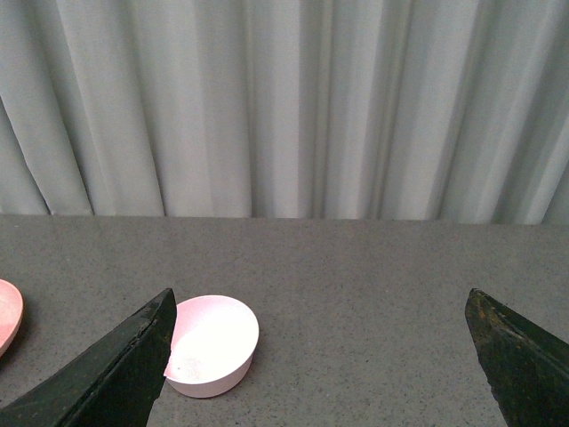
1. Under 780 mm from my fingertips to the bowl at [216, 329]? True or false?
True
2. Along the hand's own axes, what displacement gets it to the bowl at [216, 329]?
97 mm to the left, 282 mm down, 245 mm forward
